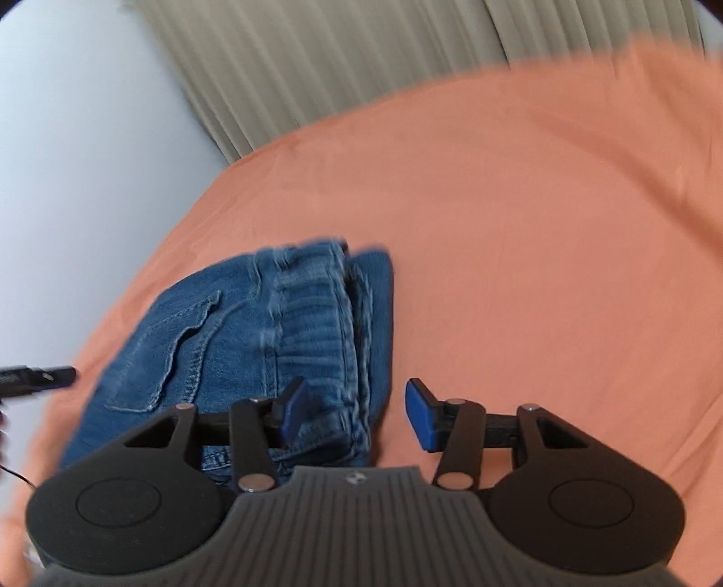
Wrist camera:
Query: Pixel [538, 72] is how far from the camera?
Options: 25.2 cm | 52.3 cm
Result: 52.3 cm
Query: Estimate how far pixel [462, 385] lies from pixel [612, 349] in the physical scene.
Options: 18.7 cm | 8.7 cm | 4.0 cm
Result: 8.7 cm
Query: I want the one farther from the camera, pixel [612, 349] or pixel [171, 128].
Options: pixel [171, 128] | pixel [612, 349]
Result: pixel [171, 128]
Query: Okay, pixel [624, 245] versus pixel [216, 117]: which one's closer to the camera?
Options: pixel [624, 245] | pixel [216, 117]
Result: pixel [624, 245]
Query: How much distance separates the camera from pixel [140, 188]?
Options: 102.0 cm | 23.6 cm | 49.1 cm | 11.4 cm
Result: 102.0 cm
